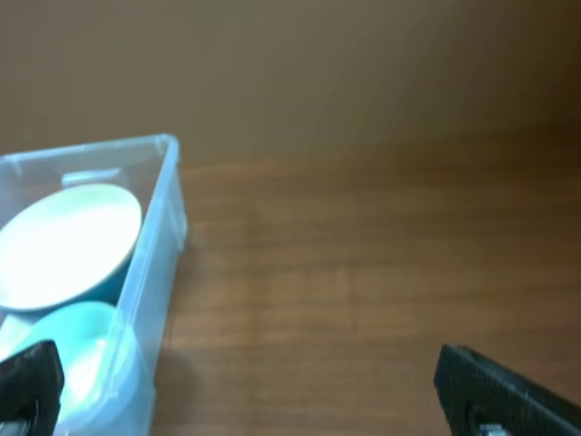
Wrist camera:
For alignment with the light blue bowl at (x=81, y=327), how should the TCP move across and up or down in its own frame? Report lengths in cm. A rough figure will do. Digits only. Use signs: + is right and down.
-18, 20
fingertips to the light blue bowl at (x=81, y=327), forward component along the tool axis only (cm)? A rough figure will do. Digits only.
24
